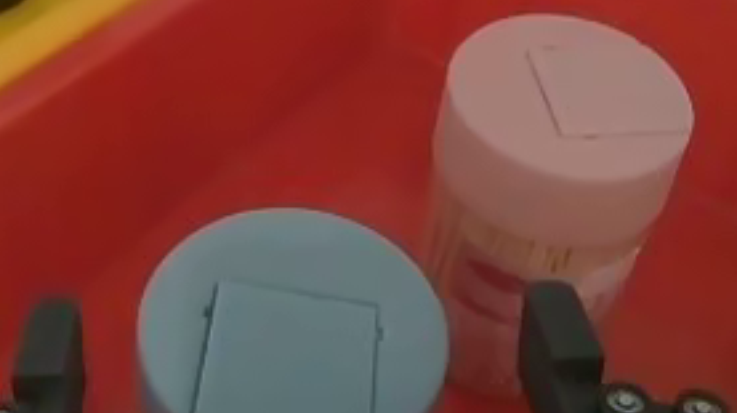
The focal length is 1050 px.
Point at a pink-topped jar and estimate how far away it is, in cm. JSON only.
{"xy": [562, 126], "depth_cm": 20.2}
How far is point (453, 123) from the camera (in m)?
0.208
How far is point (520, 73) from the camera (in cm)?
21.4
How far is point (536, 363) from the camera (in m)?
0.160
